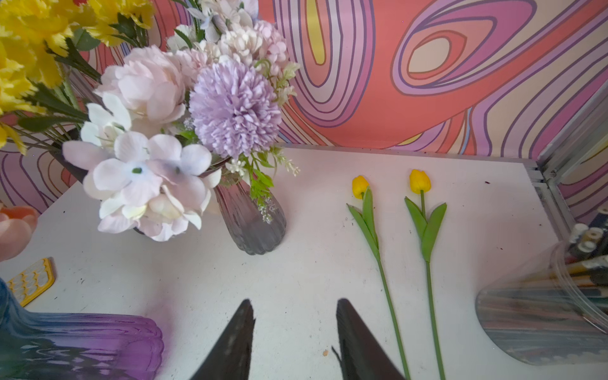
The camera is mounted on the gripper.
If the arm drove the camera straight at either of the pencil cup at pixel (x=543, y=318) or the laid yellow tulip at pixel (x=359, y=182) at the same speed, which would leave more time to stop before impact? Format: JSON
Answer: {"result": "the laid yellow tulip"}
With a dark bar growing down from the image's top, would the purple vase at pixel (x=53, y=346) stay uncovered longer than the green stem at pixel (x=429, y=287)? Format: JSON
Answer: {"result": "yes"}
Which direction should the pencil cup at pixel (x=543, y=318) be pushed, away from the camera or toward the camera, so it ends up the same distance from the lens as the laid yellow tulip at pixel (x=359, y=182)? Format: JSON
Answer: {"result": "away from the camera"}
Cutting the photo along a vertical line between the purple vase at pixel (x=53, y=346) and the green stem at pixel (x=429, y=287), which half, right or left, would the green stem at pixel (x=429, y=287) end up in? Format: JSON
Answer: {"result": "right"}
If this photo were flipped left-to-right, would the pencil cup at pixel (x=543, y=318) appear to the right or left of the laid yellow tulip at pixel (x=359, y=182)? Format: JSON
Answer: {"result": "left"}
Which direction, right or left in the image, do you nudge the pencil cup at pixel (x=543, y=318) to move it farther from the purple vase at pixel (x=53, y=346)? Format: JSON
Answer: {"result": "right"}
